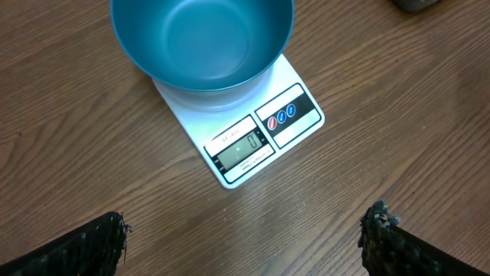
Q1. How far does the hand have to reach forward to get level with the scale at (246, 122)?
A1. 20.2 centimetres

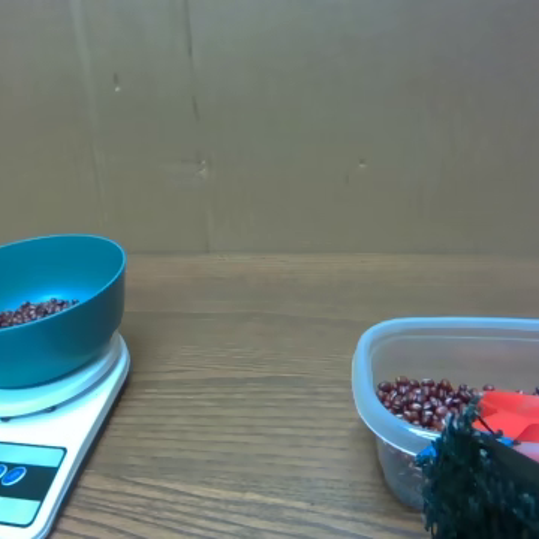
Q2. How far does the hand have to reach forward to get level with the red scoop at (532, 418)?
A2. 12.4 centimetres

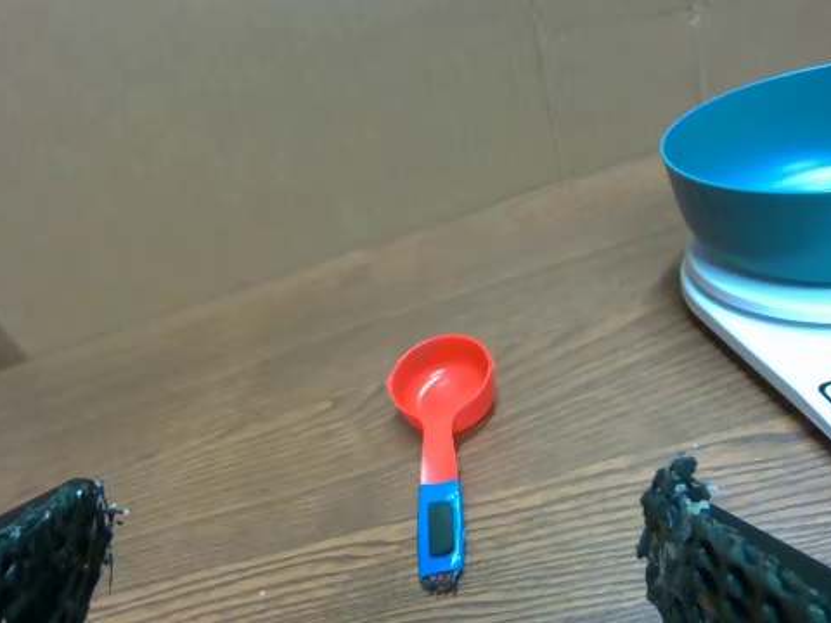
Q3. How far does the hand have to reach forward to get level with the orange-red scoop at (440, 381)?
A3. 22.9 centimetres

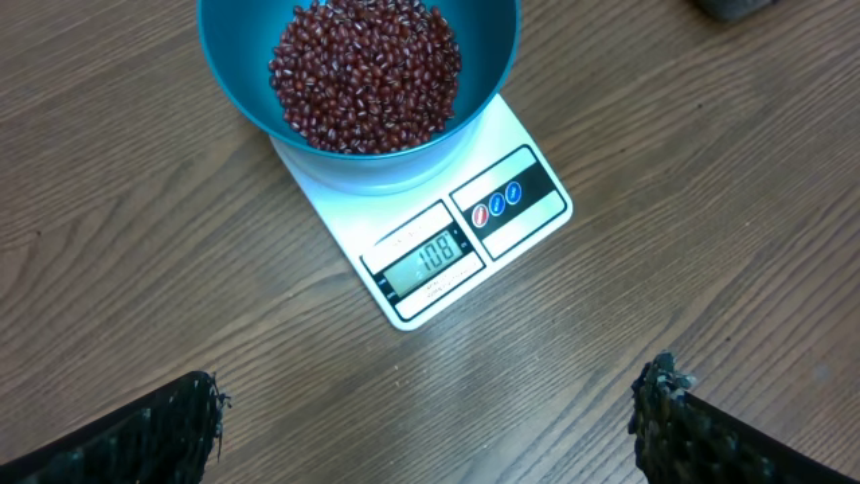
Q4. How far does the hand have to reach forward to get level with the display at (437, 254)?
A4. 19.0 centimetres

